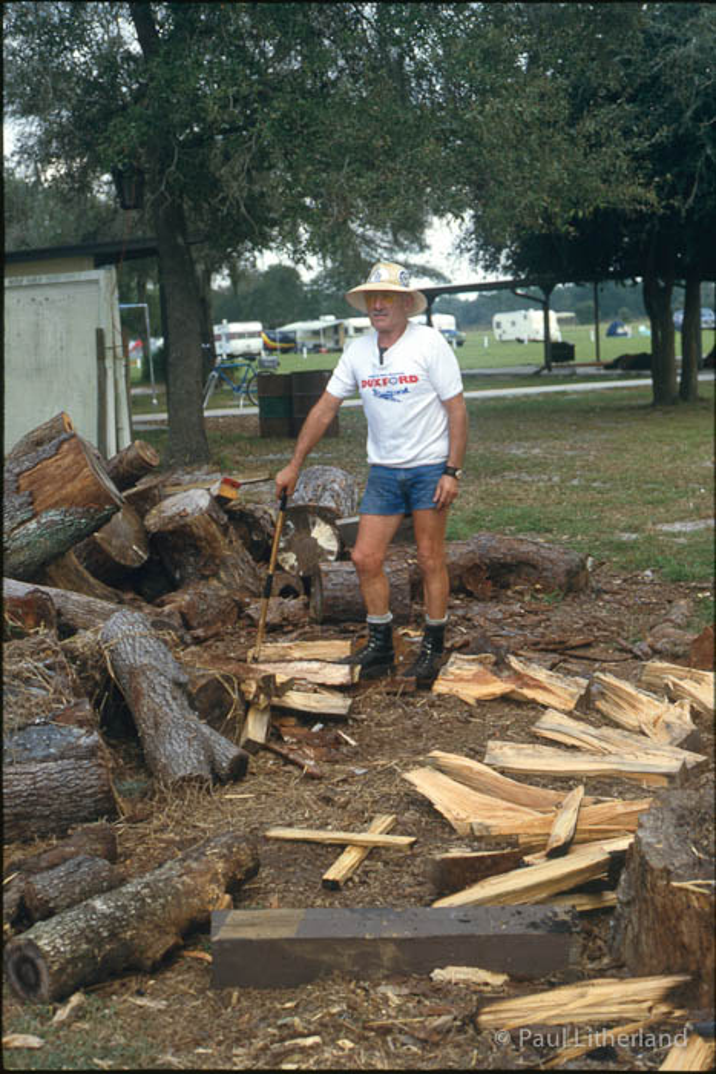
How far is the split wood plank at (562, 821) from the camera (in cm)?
369.7
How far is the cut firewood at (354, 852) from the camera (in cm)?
376.8
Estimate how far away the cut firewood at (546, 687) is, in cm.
547.3
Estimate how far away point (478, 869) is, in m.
3.52
